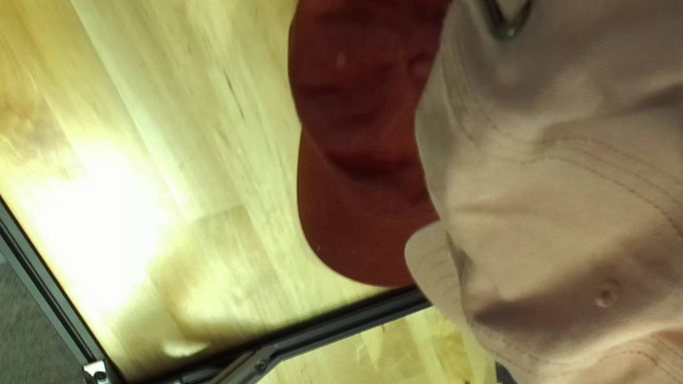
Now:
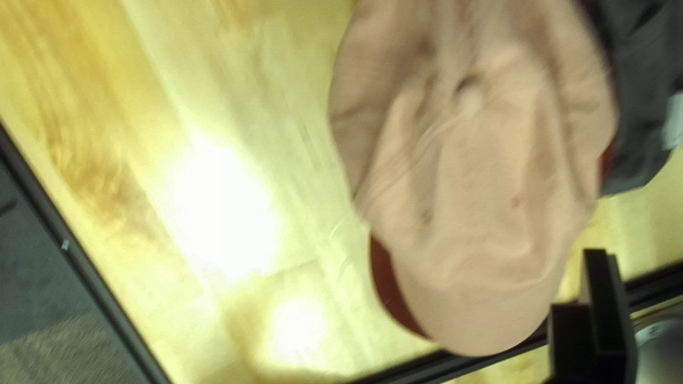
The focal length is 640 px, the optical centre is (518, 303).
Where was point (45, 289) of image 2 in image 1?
out of view
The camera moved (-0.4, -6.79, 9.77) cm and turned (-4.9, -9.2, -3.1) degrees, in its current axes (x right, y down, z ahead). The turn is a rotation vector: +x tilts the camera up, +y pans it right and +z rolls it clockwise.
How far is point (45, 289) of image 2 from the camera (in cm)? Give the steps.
Match in image 1: out of view, so can't triangulate
Estimated depth ≈ 108.1 cm
